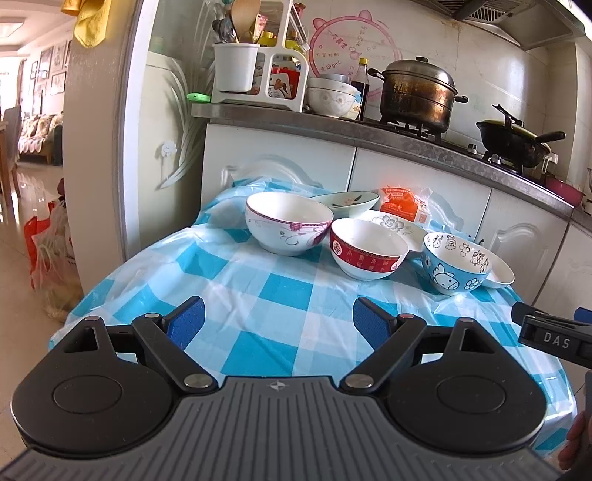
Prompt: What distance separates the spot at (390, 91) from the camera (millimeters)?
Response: Close to 725 millimeters.

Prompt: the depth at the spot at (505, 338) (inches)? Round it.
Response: Somewhere near 11 inches.

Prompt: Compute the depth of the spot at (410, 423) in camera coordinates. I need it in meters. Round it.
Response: Depth: 0.04 meters.

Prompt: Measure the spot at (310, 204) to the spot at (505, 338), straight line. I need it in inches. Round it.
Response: Just about 14 inches.

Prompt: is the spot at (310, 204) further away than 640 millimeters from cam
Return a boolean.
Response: false

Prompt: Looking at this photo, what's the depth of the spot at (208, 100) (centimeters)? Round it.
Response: Roughly 65 centimeters from the viewpoint.

